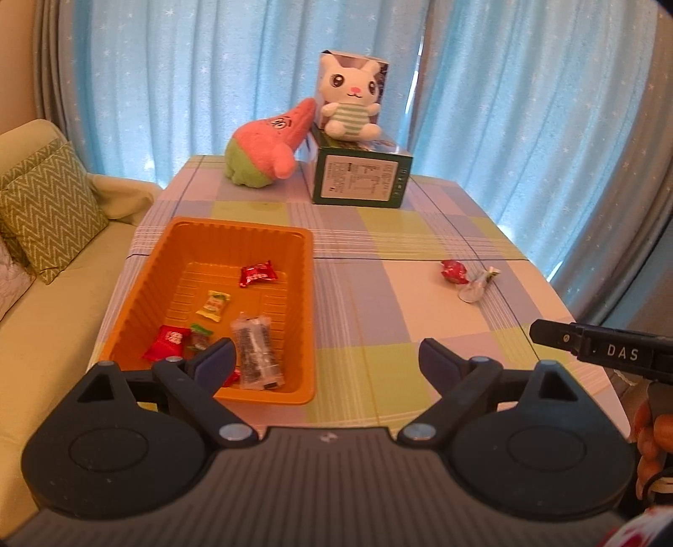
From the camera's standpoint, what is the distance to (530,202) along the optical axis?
0.971 metres

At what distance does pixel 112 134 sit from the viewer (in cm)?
98.1

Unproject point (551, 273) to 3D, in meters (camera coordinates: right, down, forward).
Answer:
(0.989, 0.032, 1.138)

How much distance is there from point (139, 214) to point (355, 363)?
1026 millimetres

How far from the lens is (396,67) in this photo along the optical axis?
71.4cm

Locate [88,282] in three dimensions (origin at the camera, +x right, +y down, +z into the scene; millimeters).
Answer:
(-763, 51, 783)

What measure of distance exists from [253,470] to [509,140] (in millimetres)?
1086

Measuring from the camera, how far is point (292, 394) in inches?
10.18

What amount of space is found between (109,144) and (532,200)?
1.693 metres

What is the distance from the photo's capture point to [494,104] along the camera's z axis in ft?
2.556

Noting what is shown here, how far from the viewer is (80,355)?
621 millimetres

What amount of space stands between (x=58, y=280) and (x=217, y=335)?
84.5cm

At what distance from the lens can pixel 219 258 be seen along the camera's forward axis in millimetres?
458

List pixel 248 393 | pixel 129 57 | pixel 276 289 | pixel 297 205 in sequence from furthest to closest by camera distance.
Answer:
1. pixel 129 57
2. pixel 297 205
3. pixel 276 289
4. pixel 248 393

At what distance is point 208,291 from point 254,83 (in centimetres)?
72.8

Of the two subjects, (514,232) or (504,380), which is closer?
(504,380)

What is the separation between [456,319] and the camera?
1.498ft

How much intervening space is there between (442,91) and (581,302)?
113.6 cm

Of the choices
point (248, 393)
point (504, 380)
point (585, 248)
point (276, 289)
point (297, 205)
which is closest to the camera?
point (504, 380)

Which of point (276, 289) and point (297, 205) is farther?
point (297, 205)

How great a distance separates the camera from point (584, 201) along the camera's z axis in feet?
2.787

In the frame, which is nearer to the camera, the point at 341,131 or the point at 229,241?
the point at 229,241

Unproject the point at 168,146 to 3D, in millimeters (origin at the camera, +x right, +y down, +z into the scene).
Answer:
(-595, -444, 1001)
